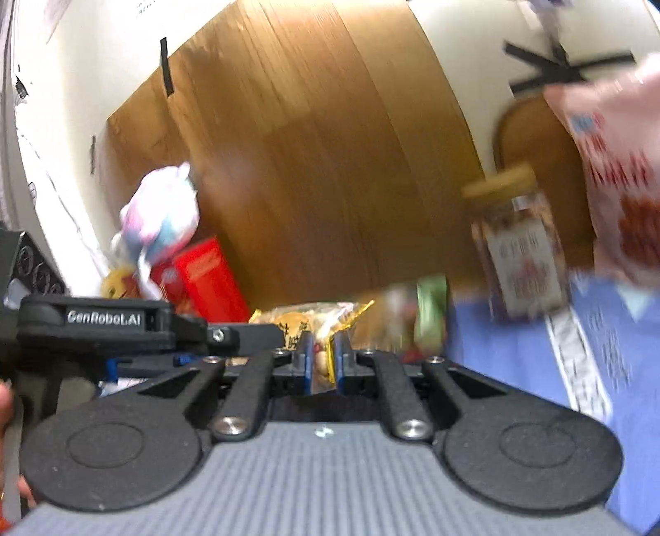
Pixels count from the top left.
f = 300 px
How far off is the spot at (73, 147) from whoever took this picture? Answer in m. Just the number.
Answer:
0.599
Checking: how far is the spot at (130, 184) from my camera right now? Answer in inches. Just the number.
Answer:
22.1
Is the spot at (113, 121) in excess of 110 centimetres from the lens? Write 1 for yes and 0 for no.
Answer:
0
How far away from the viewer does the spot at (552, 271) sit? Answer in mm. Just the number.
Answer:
244
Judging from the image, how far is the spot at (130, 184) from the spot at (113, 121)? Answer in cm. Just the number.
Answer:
15.4
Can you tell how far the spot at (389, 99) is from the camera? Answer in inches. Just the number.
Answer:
13.0
